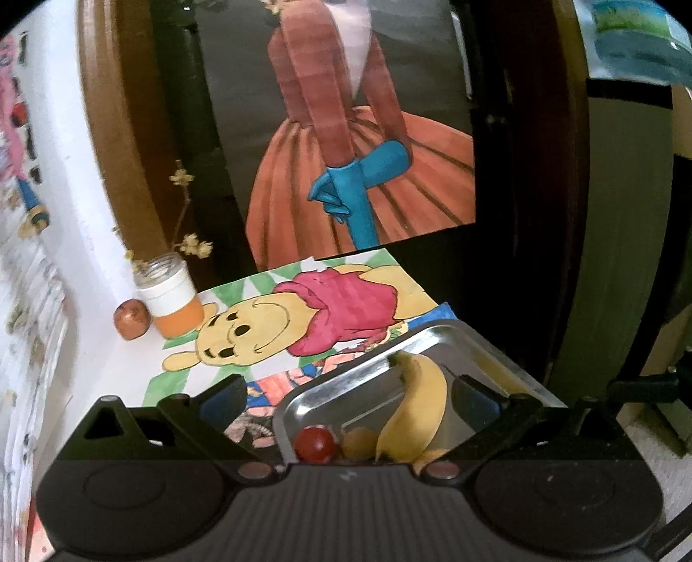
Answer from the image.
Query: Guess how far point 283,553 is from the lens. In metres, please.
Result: Approx. 0.037 metres
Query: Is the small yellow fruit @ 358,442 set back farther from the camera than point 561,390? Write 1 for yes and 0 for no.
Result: 0
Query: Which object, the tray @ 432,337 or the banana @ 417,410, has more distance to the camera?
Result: The tray
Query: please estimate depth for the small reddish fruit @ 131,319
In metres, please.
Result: Approx. 0.421 metres
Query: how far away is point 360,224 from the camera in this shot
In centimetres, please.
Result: Approx. 75.1 centimetres
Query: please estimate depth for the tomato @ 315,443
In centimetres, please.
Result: Approx. 22.6 centimetres
